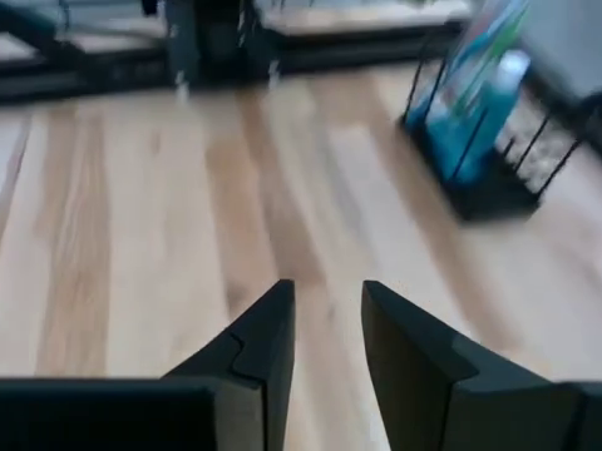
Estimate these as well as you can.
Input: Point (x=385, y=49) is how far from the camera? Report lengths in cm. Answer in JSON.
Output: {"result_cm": 52.4}
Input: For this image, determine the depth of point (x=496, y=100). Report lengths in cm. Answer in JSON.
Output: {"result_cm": 35.8}
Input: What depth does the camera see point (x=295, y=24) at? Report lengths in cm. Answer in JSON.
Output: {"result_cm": 57.0}
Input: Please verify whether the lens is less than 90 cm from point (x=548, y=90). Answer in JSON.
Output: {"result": true}
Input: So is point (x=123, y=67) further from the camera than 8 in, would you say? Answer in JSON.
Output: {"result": true}
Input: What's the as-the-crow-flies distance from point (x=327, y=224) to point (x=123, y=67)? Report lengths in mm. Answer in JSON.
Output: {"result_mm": 303}
